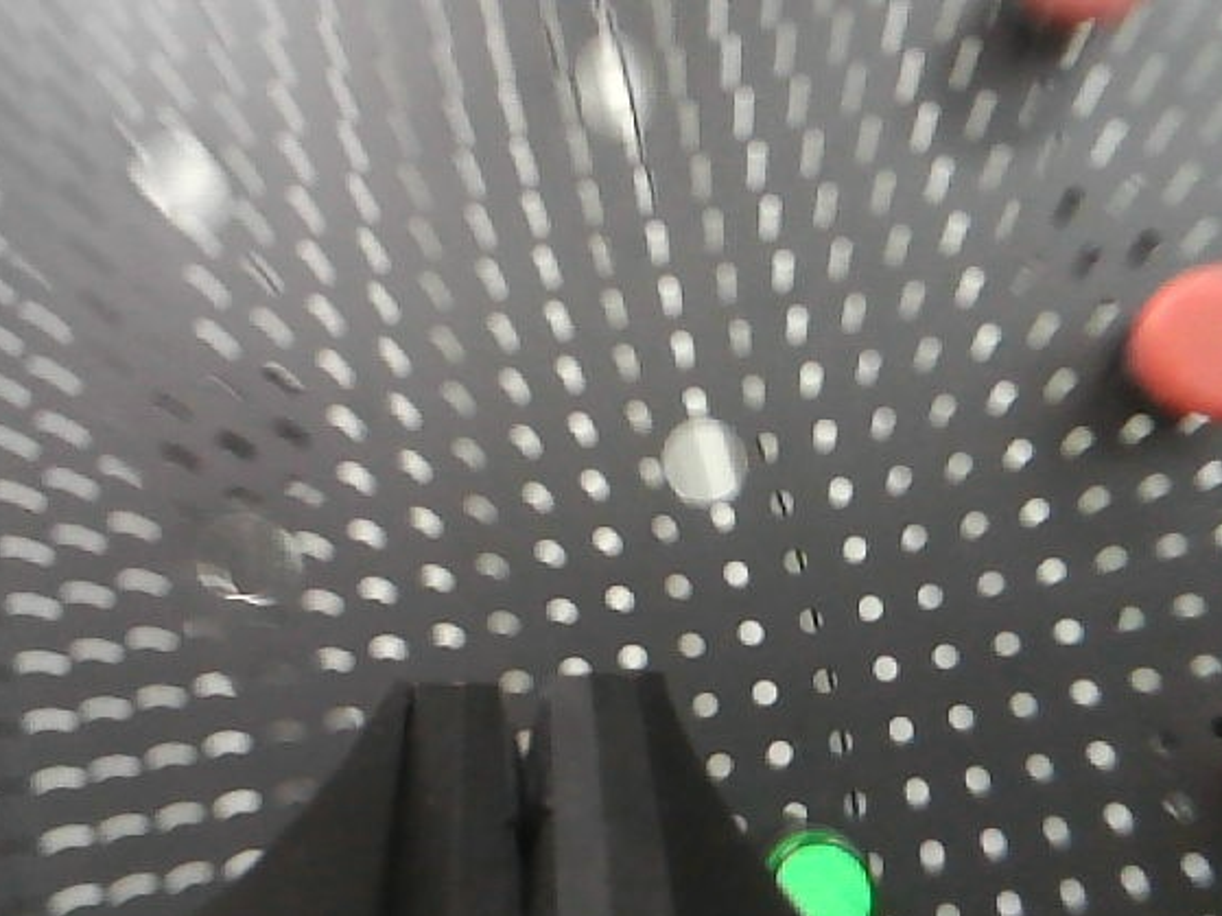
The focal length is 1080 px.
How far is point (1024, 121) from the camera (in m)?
0.28
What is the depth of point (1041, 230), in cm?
28.0
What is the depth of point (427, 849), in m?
0.08
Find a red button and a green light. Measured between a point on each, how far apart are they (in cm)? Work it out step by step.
Red button: pixel (1192, 344), depth: about 26.0 cm
Green light: pixel (823, 890), depth: about 26.0 cm
Difference in the image plane: about 15.7 cm
Depth difference = 26.0 - 26.0 = 0.0 cm
Distance = sqrt(difference in the image plane^2 + depth difference^2) = sqrt(15.7^2 + 0.0^2) = 15.7 cm
